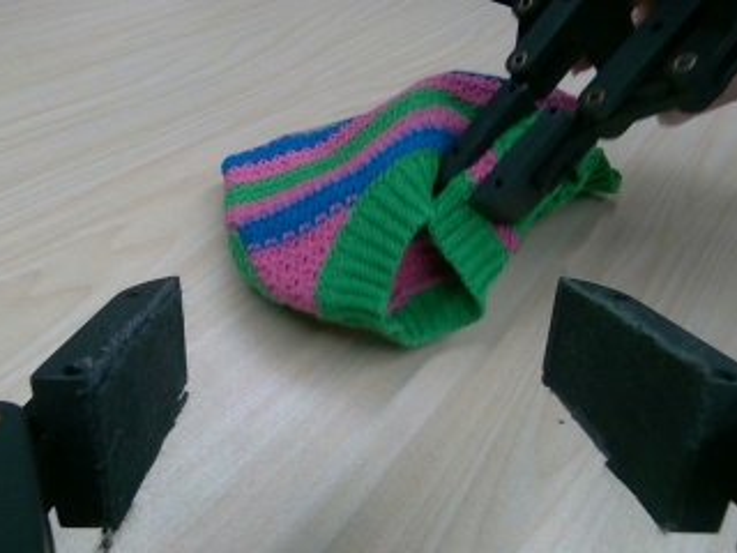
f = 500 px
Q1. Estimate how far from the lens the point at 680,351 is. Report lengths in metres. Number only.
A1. 0.072

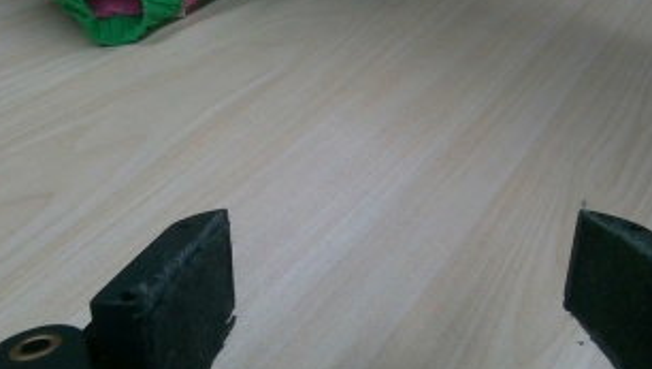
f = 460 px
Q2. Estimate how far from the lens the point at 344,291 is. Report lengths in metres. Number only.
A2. 0.158

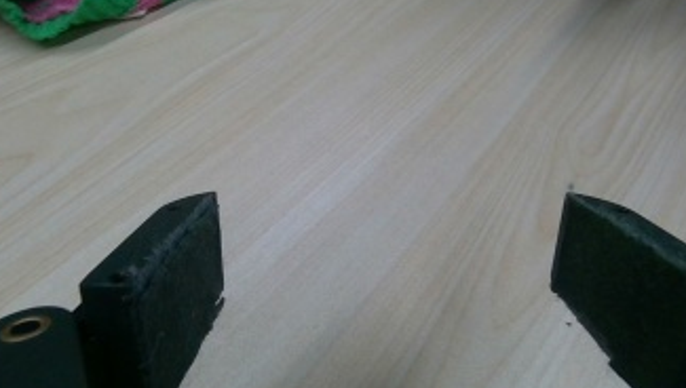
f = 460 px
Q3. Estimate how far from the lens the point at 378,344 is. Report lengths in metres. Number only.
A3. 0.141

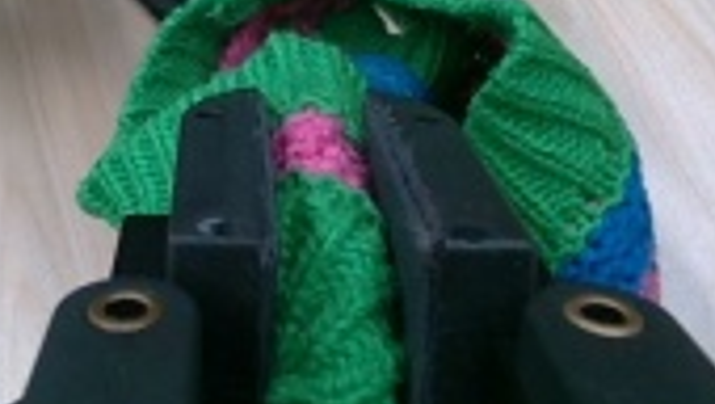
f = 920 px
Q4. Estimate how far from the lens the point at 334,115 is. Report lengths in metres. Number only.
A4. 0.098

